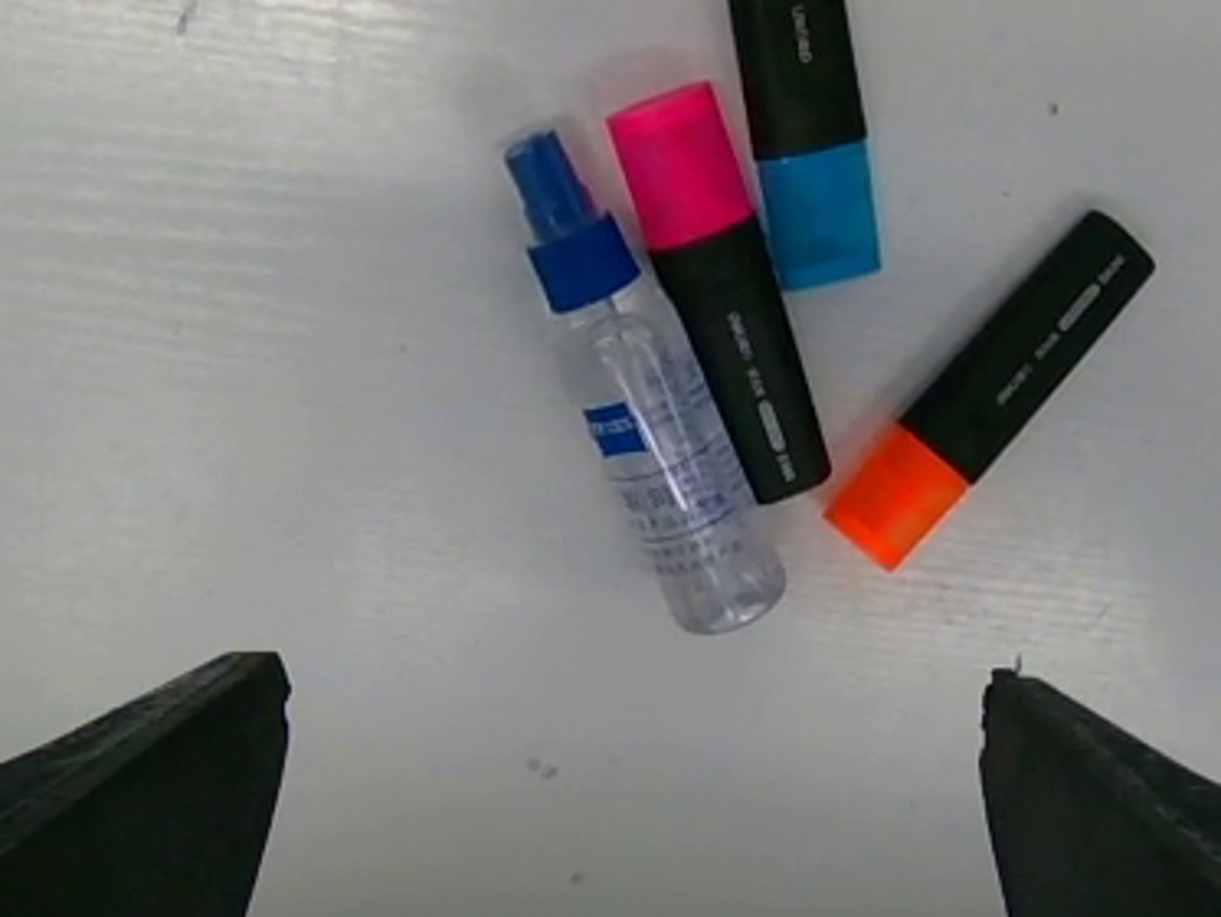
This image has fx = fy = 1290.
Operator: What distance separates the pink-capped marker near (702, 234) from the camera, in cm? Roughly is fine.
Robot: Looks like 30 cm.
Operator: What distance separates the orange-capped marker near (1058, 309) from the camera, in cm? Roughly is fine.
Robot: Looks like 32 cm.
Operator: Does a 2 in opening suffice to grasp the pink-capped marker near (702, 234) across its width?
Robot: Yep
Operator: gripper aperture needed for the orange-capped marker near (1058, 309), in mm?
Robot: roughly 24 mm
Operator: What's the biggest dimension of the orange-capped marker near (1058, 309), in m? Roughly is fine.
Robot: Roughly 0.10 m.
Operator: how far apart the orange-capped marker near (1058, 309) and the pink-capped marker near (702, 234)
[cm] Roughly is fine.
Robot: That's roughly 9 cm.
